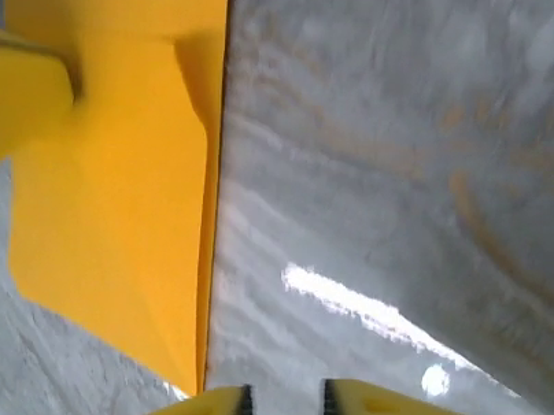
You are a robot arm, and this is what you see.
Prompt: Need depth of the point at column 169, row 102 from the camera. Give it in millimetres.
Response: ~137 millimetres

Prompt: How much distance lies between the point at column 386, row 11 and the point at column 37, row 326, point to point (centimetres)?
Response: ~17.1 centimetres

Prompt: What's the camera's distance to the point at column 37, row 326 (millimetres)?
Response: ~202 millimetres

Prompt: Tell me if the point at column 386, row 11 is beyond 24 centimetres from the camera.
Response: no

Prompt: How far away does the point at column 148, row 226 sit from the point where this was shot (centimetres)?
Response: ~15.2 centimetres

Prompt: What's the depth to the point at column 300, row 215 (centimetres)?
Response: ~12.2 centimetres

